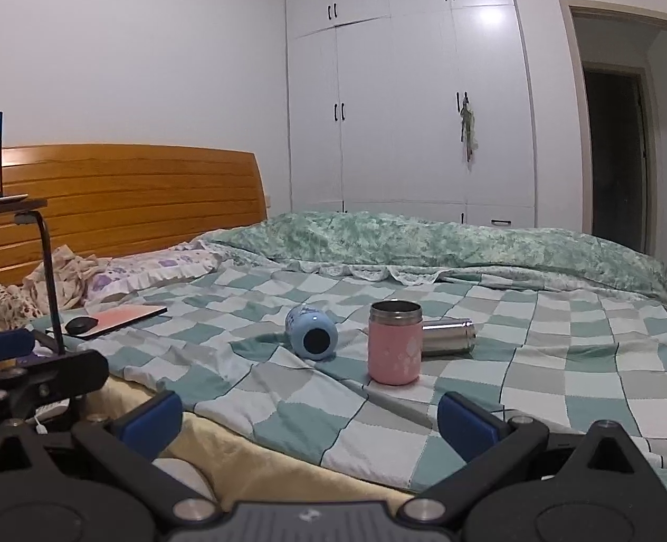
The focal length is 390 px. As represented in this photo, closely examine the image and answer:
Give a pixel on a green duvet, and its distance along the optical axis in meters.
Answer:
(442, 243), 1.315 meters

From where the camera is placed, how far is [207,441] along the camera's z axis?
16.78 inches

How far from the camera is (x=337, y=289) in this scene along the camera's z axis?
117.0 centimetres

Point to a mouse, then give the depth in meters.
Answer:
(81,325), 0.762 meters

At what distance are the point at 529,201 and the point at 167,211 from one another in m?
2.01

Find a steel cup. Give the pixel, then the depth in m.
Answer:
[449, 336], 0.657 m

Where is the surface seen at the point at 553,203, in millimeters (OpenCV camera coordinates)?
(1297, -415, 2048)

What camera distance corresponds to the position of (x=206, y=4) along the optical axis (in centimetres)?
198.8

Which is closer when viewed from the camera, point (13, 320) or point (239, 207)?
point (13, 320)

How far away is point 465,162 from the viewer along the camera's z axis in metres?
2.28

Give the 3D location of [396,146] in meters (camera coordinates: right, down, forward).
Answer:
(0.415, -0.816, 2.470)

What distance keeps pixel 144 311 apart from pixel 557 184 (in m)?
2.20

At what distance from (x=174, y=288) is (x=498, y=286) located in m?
1.03

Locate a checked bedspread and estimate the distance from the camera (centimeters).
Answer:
(548, 370), 56.7 centimeters

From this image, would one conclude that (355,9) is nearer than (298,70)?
Yes

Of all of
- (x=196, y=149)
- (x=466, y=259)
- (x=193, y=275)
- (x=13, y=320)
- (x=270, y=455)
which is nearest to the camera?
(x=270, y=455)

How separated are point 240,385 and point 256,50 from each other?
8.539 ft

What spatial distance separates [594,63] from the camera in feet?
8.51

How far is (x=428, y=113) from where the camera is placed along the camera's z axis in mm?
2330

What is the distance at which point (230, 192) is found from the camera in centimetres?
224.5

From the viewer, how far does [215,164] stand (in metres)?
2.15
